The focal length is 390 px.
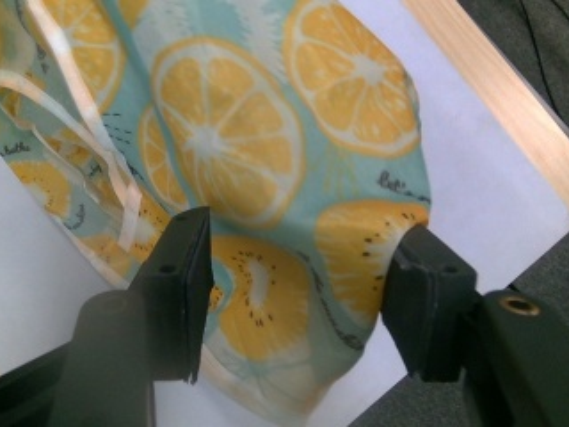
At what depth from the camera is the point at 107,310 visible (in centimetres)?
6.4

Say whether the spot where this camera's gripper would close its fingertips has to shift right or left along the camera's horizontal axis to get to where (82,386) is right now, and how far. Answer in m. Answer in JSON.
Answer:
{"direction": "left", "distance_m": 0.027}

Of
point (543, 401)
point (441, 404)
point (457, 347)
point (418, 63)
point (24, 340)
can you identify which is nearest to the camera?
point (543, 401)

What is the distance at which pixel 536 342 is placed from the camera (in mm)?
60

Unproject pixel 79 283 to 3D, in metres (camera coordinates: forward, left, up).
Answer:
(0.314, 0.174, -0.060)

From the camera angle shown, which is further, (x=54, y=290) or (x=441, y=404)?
(x=441, y=404)

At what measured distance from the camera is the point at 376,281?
8.8cm

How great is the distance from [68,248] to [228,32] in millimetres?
293

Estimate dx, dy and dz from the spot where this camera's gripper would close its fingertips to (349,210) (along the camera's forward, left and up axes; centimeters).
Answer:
(-2.5, -1.4, 0.7)

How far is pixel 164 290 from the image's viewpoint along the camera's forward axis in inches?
2.77

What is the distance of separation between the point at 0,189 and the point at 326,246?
0.344 metres

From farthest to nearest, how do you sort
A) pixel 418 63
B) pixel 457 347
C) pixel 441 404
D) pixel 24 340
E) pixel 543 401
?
pixel 441 404, pixel 418 63, pixel 24 340, pixel 457 347, pixel 543 401

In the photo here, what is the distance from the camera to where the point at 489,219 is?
385mm

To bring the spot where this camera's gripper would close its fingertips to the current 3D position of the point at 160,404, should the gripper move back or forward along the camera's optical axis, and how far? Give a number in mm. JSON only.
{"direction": "forward", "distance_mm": 197}

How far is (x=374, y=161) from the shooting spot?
9.1cm

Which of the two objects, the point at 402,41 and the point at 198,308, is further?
the point at 402,41

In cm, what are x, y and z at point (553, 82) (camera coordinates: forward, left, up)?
(122.1, -80.9, 39.5)

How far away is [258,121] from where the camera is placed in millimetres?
92

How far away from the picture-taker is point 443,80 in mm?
401

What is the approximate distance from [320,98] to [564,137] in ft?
1.456

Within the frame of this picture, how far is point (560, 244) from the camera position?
1156 mm

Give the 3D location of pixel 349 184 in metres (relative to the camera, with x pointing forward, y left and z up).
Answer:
(0.089, -0.015, 0.007)

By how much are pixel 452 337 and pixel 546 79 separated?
1438 millimetres

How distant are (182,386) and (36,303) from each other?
0.462 feet

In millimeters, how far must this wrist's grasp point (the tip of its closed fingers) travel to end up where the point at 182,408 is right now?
265

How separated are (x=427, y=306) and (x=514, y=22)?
1.475 m

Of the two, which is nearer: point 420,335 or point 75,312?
point 420,335
